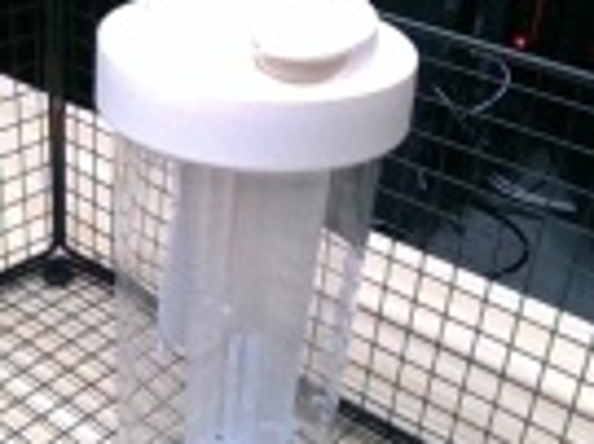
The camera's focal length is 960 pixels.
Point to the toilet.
not in frame
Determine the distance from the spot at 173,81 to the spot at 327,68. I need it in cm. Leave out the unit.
3.7
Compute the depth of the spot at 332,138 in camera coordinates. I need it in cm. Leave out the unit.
23.0
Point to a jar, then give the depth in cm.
248,331, 26.2 centimeters
